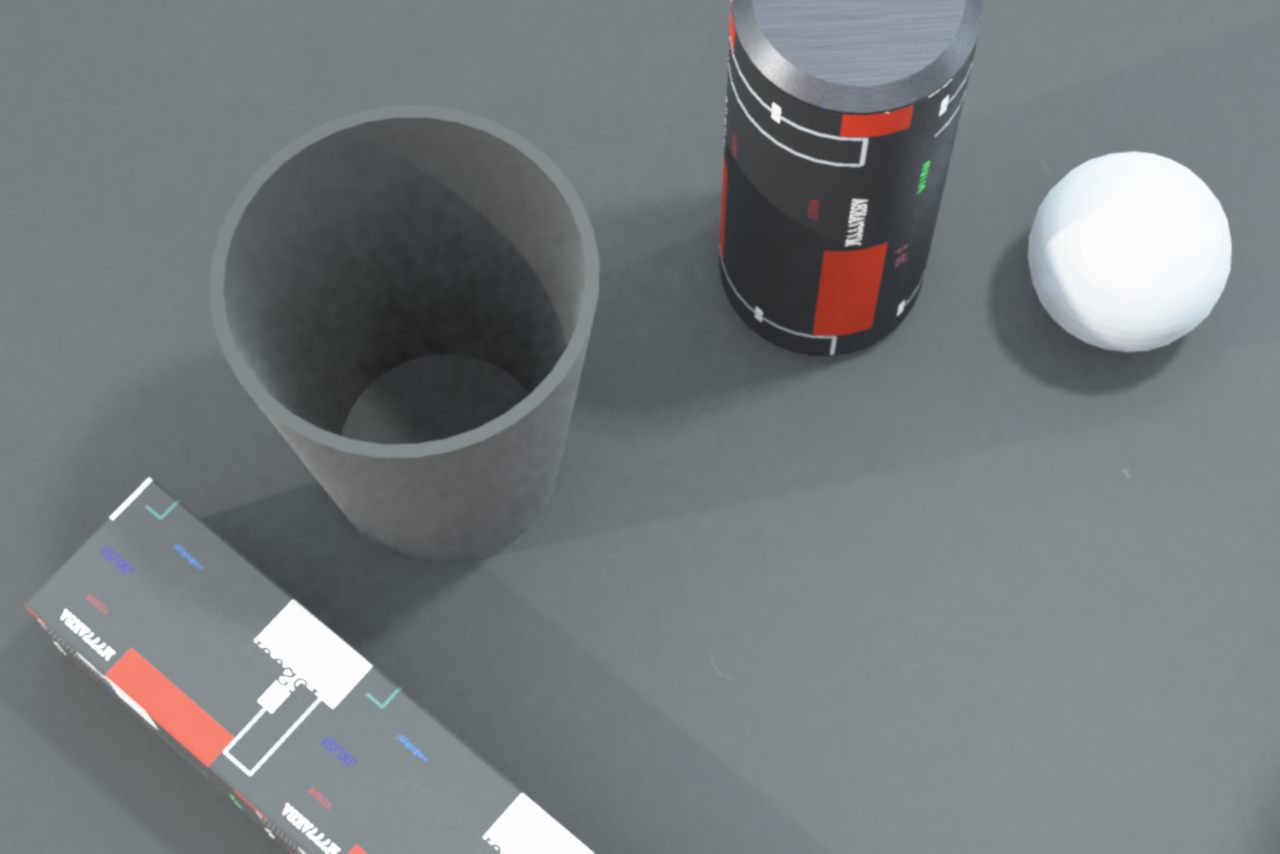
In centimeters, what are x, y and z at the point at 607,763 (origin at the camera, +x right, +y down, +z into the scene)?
(-0.8, 8.1, 59.5)

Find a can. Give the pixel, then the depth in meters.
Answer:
(837,161), 0.534 meters

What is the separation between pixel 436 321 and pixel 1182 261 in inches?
7.20

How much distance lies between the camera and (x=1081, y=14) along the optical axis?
2.206 ft

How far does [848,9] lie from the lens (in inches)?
20.41

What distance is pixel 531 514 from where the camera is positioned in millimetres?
607

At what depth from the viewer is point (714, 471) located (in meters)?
0.623

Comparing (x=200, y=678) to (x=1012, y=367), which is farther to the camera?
(x=1012, y=367)

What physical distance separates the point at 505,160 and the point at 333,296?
2.61 inches

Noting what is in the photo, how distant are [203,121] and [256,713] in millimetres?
179

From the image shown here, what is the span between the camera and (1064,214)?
604 mm

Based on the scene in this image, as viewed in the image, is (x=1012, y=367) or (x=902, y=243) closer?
(x=902, y=243)

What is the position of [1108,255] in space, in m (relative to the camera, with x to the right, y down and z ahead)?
(0.113, -0.041, 0.595)

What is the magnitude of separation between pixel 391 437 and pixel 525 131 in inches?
3.74

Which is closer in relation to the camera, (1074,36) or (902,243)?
(902,243)

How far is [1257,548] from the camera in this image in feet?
2.016

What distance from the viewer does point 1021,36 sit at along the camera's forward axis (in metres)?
0.670

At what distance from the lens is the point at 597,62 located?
668 mm
